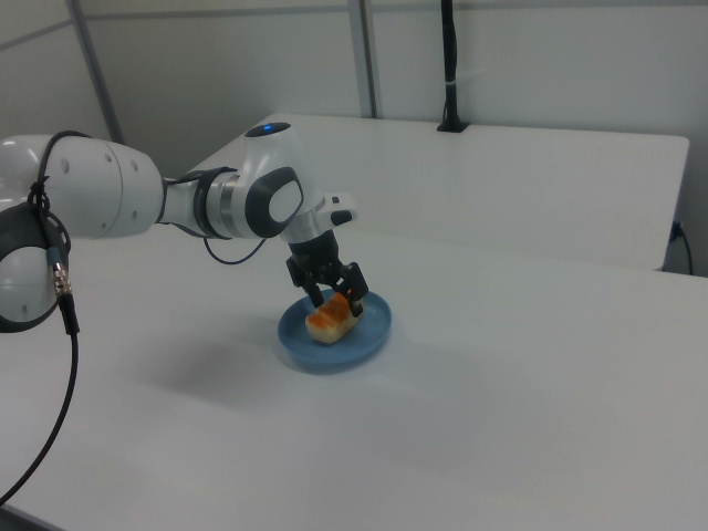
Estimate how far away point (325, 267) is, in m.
1.080
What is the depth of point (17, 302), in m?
0.577
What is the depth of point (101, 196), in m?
0.691
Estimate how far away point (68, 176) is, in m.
0.662
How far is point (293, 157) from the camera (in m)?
0.964
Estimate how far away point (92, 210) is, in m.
0.689
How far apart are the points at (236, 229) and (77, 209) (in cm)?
27.7
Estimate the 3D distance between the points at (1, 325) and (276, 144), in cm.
46.6
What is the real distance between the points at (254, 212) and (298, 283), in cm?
27.6
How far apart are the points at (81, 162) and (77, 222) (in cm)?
6.2
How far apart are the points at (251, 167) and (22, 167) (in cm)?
33.8
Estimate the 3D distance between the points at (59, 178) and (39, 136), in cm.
5.5
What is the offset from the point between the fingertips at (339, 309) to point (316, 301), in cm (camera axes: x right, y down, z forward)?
-3.9, -1.3, 1.5
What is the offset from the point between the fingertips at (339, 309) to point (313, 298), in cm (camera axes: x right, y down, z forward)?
-4.4, -1.9, 0.7
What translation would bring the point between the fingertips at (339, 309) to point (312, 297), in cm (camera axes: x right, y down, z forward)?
-4.6, -2.1, 0.5
